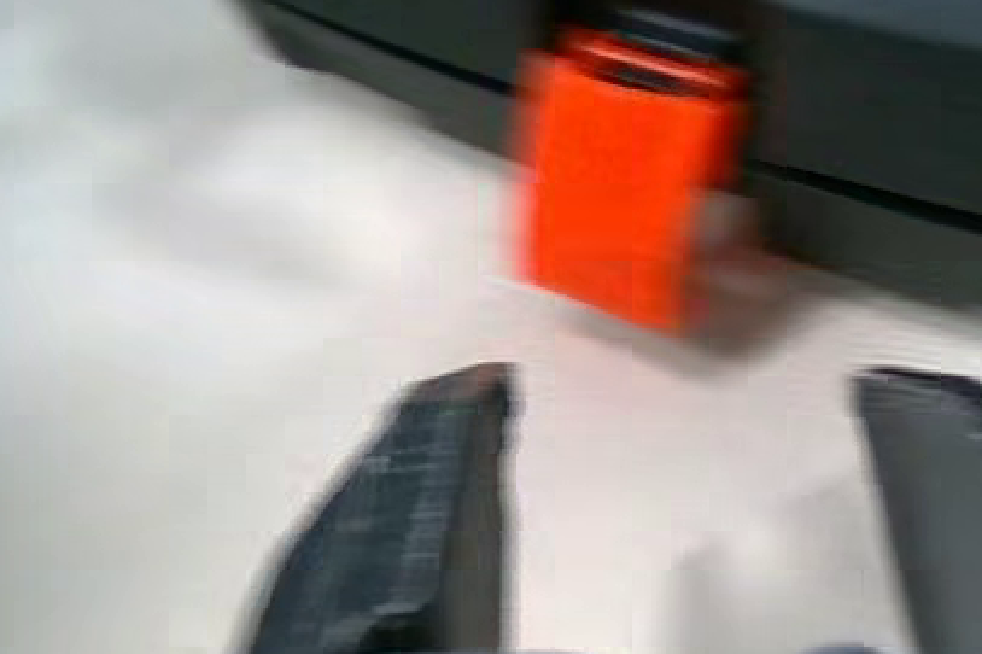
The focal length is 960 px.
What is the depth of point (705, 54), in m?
0.132
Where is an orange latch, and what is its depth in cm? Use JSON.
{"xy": [628, 124], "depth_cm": 13.0}
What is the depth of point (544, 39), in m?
0.146
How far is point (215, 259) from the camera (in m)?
0.169
